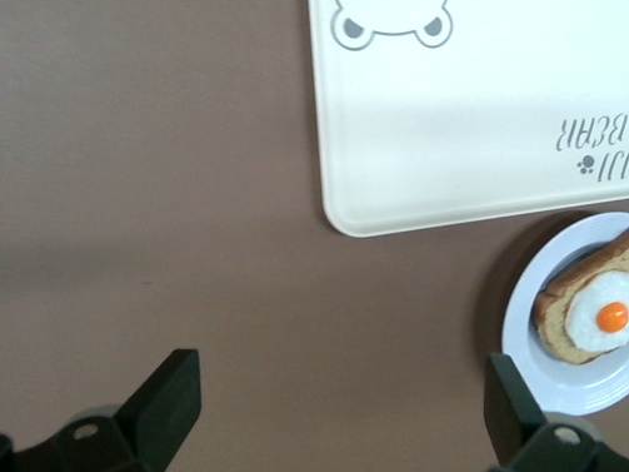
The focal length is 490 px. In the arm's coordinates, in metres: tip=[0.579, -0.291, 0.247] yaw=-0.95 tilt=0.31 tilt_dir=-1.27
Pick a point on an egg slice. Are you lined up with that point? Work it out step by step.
Egg slice: pixel (610, 309)
Going straight down, the gripper lands at: (271, 220)
Offset right in the image: about 0.315 m
Offset up in the image: about -0.108 m
Image right, in the arm's axes = (cos(yaw), sin(yaw)) = (cos(-0.95), sin(-0.95)) = (0.582, -0.813)
Image up, in the arm's axes = (-sin(yaw), cos(yaw)) = (0.813, 0.582)
Move = offset right * image right + offset up * image up = 0.315 * (0.582, -0.813) + (-0.108) * (0.813, 0.582) = (0.096, -0.319) m
New position = tip + move = (0.579, -0.291) + (0.096, -0.319) = (0.675, -0.610) m
Length of the move = sqrt(0.096^2 + (-0.319)^2) = 0.333 m
Lined up (within 0.02 m)? 0.333 >= 0.02, so no
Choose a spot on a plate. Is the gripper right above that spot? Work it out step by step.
Plate: pixel (502, 46)
Going straight down, the gripper lands at: (271, 220)
Offset right in the image: about 0.207 m
Offset up in the image: about 0.141 m
Image right, in the arm's axes = (cos(yaw), sin(yaw)) = (cos(-0.95), sin(-0.95)) = (0.582, -0.813)
Image up, in the arm's axes = (-sin(yaw), cos(yaw)) = (0.813, 0.582)
Move = offset right * image right + offset up * image up = 0.207 * (0.582, -0.813) + 0.141 * (0.813, 0.582) = (0.235, -0.086) m
New position = tip + move = (0.579, -0.291) + (0.235, -0.086) = (0.814, -0.377) m
Length of the move = sqrt(0.235^2 + (-0.086)^2) = 0.250 m
Lined up (within 0.02 m)? 0.250 >= 0.02, so no
